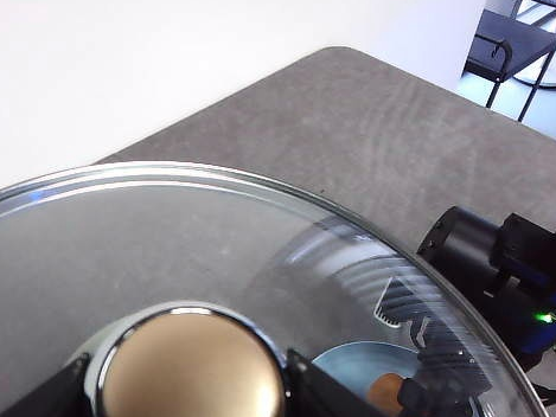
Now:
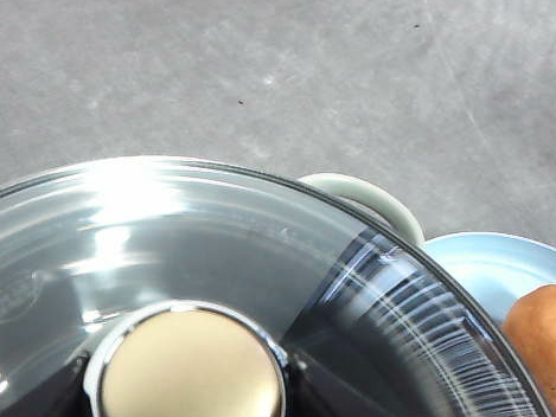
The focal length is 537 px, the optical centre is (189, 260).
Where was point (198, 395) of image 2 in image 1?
moved
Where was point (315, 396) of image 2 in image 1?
on the gripper
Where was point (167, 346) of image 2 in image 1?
moved
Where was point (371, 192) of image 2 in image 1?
hidden
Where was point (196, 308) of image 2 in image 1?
moved
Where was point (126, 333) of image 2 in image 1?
moved
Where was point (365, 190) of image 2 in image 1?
hidden
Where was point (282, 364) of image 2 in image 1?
on the gripper
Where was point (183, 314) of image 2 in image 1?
moved
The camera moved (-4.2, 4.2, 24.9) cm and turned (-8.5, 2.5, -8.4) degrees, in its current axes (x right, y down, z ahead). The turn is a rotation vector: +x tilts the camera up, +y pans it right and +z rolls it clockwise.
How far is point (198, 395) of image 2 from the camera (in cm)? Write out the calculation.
Same point in image 1: it moved, so can't triangulate
Estimated depth ≈ 10.4 cm
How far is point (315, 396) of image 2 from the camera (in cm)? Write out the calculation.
Same point in image 1: it moves with the camera, so can't triangulate
Estimated depth ≈ 10.7 cm
